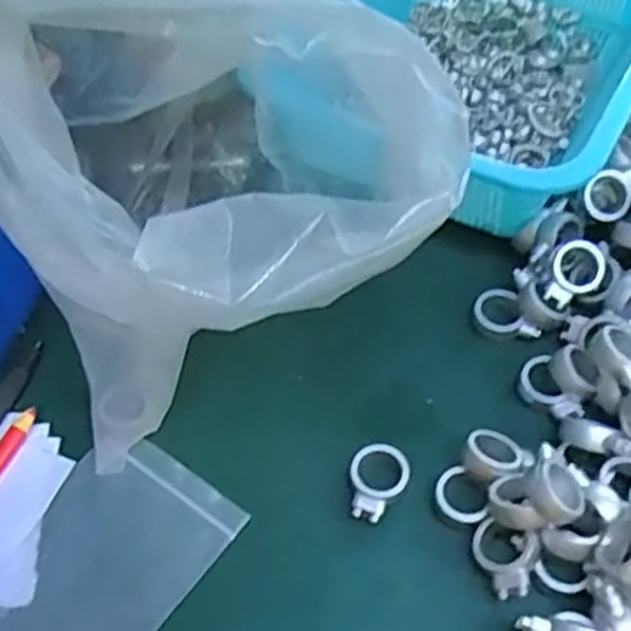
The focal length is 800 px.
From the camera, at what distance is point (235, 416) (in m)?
0.38

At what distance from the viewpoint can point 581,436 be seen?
350 mm

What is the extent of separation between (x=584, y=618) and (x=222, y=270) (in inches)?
7.76

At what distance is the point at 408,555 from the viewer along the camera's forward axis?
1.105 ft

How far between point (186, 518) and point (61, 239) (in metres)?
0.15

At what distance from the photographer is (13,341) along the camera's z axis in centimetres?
40.7

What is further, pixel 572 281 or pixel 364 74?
pixel 572 281

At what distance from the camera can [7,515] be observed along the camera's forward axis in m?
0.35

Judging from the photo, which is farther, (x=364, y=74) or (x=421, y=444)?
(x=421, y=444)

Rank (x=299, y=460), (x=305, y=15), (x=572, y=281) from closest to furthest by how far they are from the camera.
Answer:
(x=305, y=15)
(x=299, y=460)
(x=572, y=281)

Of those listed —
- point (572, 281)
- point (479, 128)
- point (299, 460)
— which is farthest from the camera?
point (479, 128)

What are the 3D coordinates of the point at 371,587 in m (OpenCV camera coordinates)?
(0.023, 0.114, 0.331)

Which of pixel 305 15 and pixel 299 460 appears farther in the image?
pixel 299 460

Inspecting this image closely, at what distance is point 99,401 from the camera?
14.72 inches

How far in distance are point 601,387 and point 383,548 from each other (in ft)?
0.40

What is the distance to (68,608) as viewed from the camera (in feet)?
1.08

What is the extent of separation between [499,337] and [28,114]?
0.24 m

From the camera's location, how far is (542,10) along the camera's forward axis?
53.8 cm

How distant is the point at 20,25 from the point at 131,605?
23.3cm

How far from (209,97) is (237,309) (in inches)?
7.08

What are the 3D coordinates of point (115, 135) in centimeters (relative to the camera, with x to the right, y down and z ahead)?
(-9.8, -8.8, 39.6)

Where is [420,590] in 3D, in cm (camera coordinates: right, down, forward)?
(4.3, 11.4, 32.8)

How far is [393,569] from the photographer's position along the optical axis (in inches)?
13.16
